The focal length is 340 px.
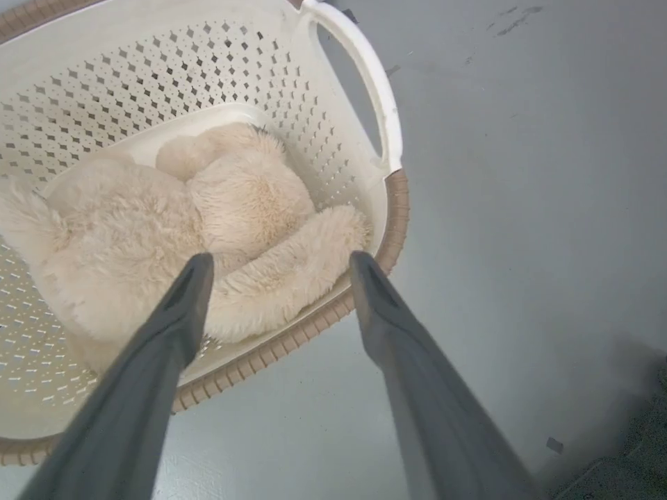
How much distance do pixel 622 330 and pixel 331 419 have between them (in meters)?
0.328

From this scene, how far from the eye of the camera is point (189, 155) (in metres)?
0.267

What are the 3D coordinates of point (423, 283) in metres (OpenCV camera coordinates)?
(0.090, 0.035, 0.362)

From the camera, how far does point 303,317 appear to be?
19.5 cm

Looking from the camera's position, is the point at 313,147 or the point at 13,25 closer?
the point at 13,25

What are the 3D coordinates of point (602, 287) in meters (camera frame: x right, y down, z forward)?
(0.290, 0.041, 0.395)

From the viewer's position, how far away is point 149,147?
0.308 metres

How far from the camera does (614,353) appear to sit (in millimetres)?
390

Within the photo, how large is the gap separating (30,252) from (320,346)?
0.815ft

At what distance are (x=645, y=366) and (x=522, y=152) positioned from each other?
0.878 ft

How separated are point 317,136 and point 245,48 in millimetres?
87

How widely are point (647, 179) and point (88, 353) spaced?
0.597 metres

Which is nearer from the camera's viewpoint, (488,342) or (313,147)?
(313,147)

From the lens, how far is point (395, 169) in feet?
0.640

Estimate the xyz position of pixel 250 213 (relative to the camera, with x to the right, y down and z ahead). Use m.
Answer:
(-0.058, -0.025, 0.231)

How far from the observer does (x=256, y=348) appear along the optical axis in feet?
0.602

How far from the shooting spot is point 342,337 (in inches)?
13.47

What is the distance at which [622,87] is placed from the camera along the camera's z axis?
0.424 meters

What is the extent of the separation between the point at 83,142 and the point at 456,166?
14.49 inches

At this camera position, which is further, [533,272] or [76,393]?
[533,272]

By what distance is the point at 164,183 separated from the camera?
224 millimetres

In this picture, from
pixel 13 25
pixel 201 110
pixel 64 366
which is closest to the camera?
pixel 13 25

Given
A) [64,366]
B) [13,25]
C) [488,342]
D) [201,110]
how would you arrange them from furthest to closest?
[488,342]
[201,110]
[64,366]
[13,25]
